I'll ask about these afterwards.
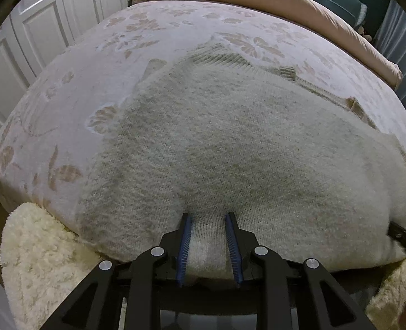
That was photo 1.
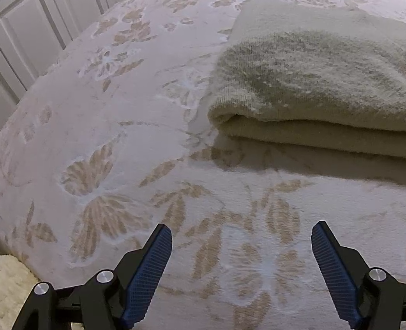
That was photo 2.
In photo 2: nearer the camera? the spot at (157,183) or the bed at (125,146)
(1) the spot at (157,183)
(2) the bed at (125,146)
(1) the spot at (157,183)
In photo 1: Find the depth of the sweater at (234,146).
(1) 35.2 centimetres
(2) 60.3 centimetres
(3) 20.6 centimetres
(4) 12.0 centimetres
(4) 12.0 centimetres
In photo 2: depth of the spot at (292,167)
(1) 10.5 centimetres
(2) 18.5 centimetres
(2) 18.5 centimetres
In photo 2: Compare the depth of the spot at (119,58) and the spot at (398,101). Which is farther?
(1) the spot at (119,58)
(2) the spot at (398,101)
(1) the spot at (119,58)
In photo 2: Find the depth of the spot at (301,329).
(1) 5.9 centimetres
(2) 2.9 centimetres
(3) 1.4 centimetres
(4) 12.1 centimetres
(4) 12.1 centimetres
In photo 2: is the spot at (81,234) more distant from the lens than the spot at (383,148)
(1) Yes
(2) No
(1) Yes
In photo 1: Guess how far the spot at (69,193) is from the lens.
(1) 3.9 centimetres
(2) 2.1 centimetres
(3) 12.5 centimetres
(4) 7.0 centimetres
(3) 12.5 centimetres
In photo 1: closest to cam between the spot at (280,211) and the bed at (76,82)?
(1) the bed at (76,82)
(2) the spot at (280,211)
(2) the spot at (280,211)
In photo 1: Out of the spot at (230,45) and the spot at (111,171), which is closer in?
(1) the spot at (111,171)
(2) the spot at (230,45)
(1) the spot at (111,171)
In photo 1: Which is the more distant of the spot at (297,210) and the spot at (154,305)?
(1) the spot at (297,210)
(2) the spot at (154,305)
(1) the spot at (297,210)
